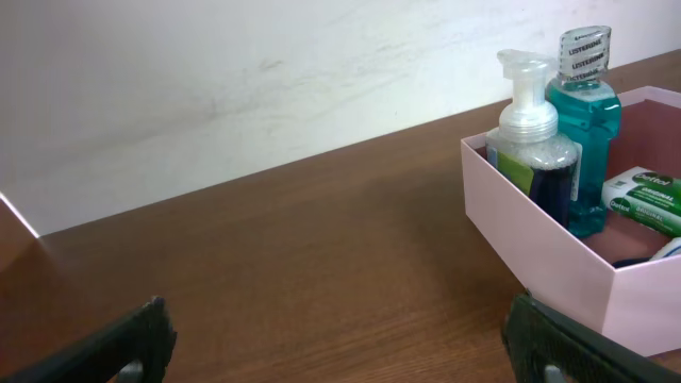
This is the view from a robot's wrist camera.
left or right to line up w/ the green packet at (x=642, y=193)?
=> Confirmed: right.
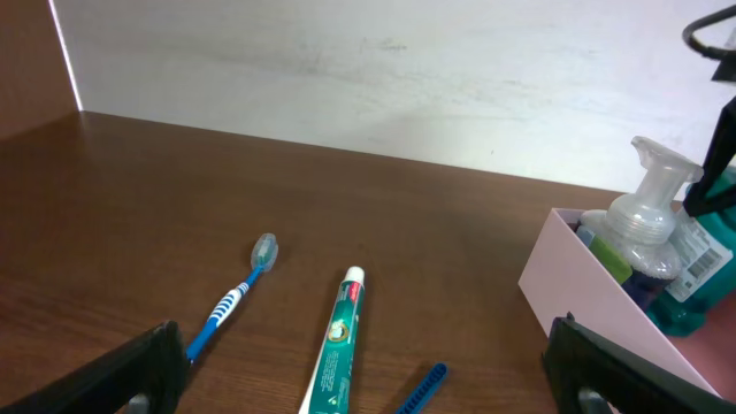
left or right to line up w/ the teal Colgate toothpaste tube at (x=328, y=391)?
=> Confirmed: left.
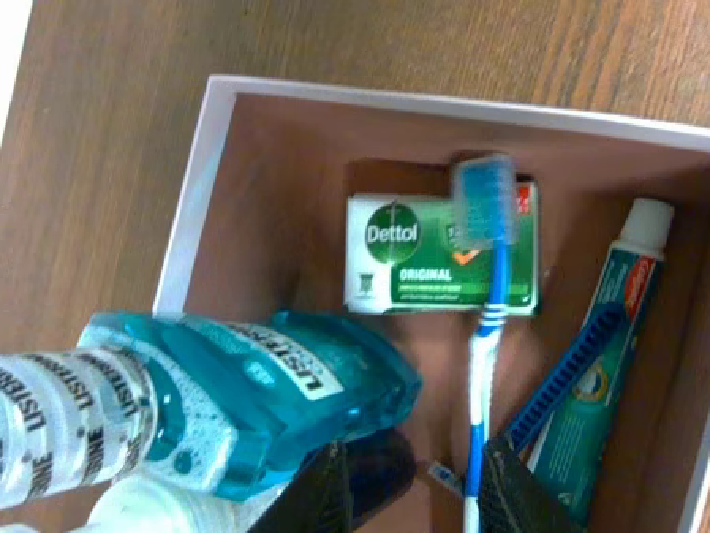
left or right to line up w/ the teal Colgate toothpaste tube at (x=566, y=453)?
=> Confirmed: right.
